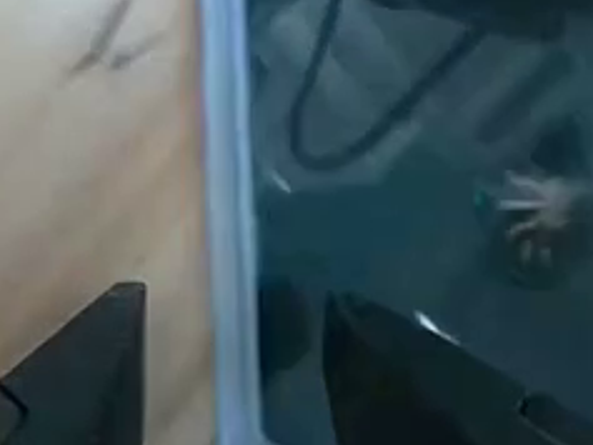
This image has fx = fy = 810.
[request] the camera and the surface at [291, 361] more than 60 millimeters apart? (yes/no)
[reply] yes
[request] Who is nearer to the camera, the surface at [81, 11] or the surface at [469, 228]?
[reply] The surface at [81, 11] is closer to the camera.
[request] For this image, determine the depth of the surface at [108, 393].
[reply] Looks like 73 millimeters.
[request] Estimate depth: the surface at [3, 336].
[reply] 102 millimeters, roughly.
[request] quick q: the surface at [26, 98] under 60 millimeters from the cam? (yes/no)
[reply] no
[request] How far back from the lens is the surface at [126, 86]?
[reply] About 109 millimeters from the camera.
